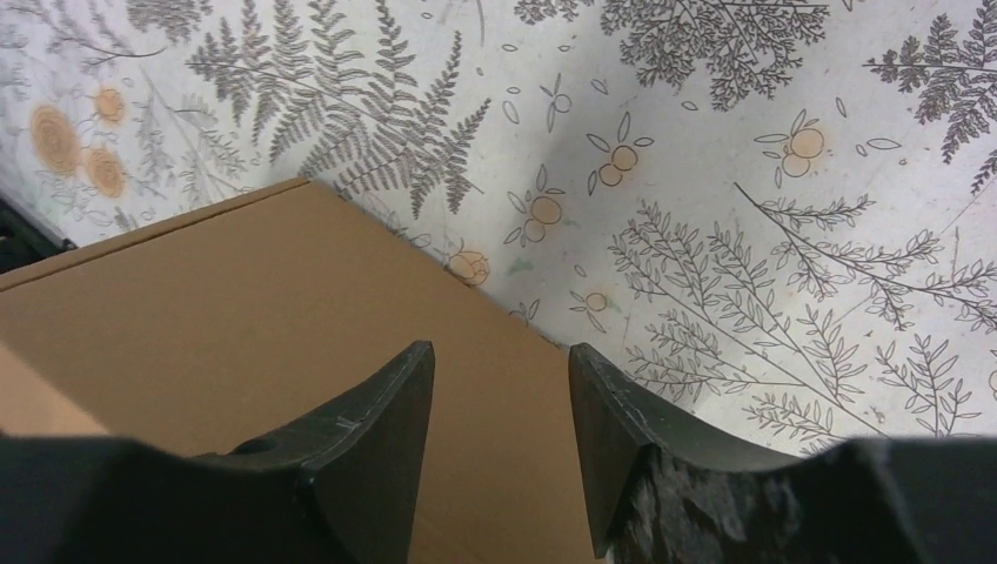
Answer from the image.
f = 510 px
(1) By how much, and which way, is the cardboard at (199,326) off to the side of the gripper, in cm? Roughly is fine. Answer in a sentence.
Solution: The left/right gap between the gripper fingers and the cardboard at (199,326) measures 9 centimeters to the left.
